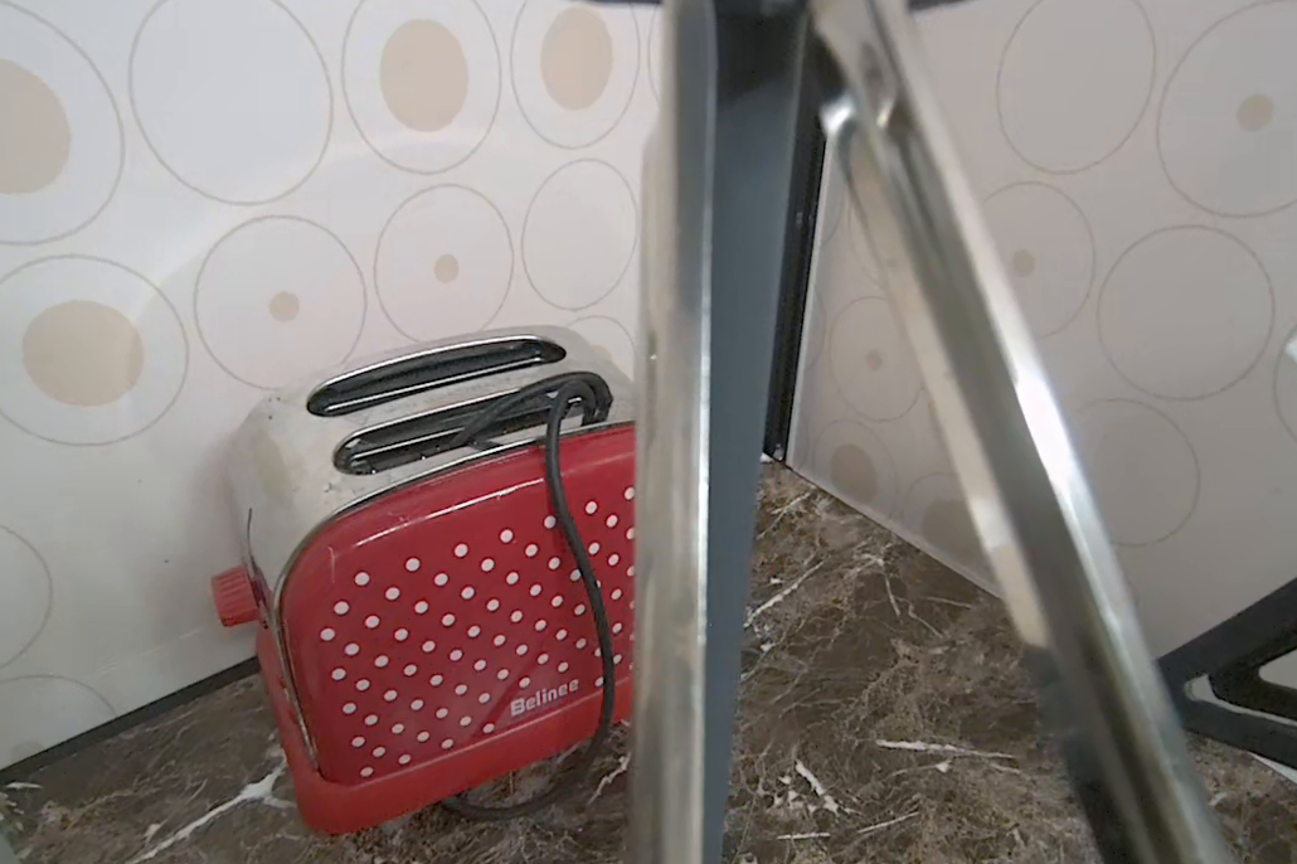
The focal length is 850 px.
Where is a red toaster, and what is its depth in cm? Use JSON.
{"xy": [422, 603], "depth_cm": 41.7}
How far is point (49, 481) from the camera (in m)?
0.492
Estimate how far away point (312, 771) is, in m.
0.464
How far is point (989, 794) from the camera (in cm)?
50.8
